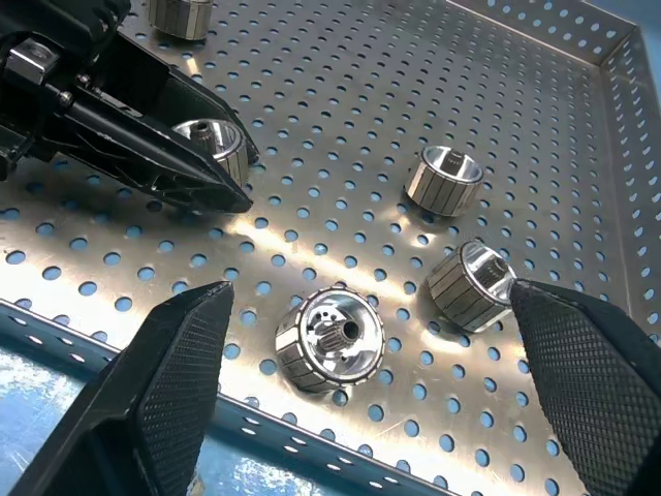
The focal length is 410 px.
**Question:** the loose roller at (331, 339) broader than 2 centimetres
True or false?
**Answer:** true

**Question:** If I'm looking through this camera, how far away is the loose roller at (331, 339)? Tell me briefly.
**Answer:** The distance between the lens and the loose roller at (331, 339) is 14 centimetres.

